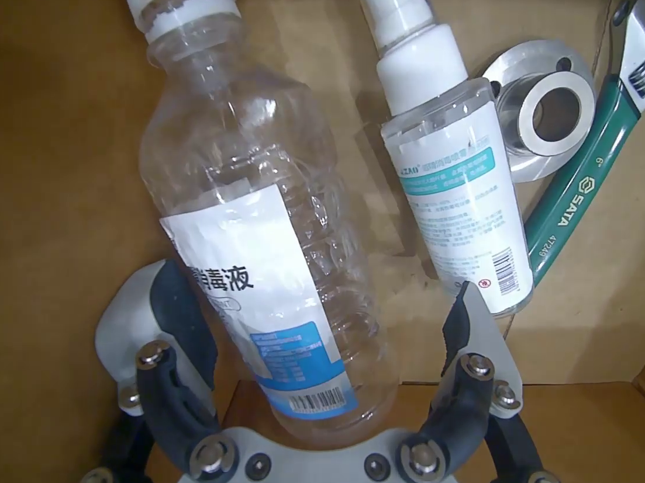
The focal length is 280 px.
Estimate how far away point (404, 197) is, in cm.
13.7
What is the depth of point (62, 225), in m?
0.077
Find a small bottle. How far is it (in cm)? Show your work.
Position in the image: (444, 139)
Opposite edges: (386, 147), (498, 122)
Apparent span = sqrt((498 - 386)^2 + (147 - 122)^2) = 115 px
Physical span ≈ 3.7 cm
Distance from the camera = focal length * physical span / apparent span = 280 * 3.7 / 115 = 9.0 cm
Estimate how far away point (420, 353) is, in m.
0.187
